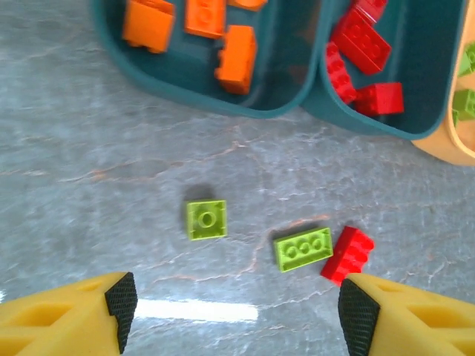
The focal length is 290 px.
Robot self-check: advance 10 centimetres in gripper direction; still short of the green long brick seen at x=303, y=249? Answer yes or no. yes
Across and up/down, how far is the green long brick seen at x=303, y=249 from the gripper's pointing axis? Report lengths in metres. 0.069 right / 0.127 down
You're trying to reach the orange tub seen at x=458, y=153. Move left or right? right
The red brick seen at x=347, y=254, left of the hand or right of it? right
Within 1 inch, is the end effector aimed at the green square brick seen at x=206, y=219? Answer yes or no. no
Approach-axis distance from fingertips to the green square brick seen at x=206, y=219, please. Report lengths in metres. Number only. 0.141
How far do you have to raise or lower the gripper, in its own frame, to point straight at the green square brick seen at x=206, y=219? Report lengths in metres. 0.069 down
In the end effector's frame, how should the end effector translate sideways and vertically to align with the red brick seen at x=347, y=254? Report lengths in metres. 0.119 right / 0.138 down
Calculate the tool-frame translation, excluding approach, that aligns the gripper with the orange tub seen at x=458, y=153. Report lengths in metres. 0.247 right / 0.043 down
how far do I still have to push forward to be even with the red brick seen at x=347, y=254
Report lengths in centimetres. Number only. 17.9
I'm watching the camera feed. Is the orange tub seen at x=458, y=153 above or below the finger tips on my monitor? above
